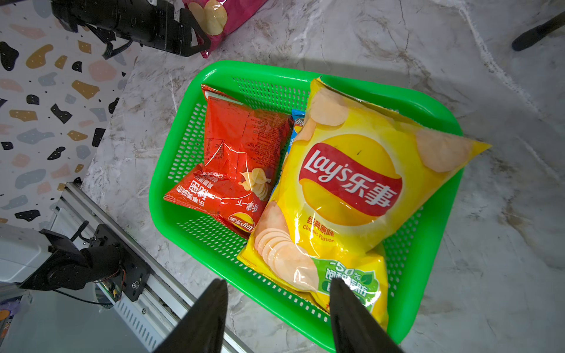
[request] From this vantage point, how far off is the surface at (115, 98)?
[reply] About 60.1 cm.
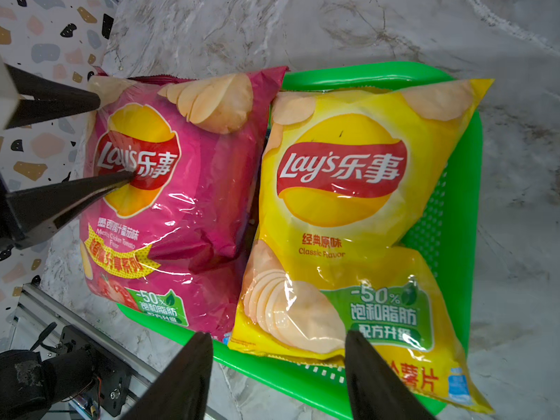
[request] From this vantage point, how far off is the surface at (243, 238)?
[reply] About 20.6 cm.
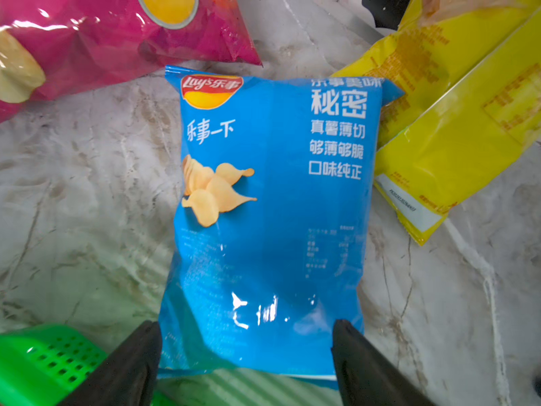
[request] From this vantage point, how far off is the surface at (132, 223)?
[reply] About 19.0 cm.
